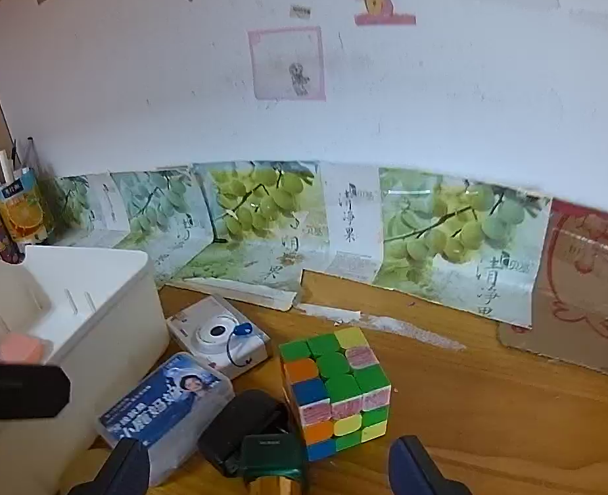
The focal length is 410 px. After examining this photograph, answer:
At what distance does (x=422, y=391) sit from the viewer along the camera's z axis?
268 millimetres

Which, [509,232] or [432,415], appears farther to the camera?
[509,232]

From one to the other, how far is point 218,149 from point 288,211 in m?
0.10

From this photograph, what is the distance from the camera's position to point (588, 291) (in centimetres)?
31.3

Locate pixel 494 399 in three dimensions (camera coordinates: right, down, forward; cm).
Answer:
(13.9, 10.1, 25.3)

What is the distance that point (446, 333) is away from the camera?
0.32m

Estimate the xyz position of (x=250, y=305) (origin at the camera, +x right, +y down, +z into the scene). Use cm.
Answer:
(-5.0, 5.3, 37.5)

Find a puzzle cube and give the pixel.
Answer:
(332, 390)

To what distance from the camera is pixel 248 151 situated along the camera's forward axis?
1.356 feet

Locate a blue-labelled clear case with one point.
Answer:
(166, 407)

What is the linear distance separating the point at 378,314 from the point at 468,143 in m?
0.17

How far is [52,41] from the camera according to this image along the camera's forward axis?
1.423 feet

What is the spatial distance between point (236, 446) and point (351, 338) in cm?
9.7

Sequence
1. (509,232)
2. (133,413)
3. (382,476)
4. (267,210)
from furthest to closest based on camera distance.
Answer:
1. (267,210)
2. (509,232)
3. (133,413)
4. (382,476)

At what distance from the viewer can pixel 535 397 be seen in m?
0.25

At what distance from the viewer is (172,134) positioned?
1.449 feet

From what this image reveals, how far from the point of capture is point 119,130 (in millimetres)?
471

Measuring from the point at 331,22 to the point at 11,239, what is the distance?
0.58 m

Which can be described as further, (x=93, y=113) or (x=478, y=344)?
(x=93, y=113)
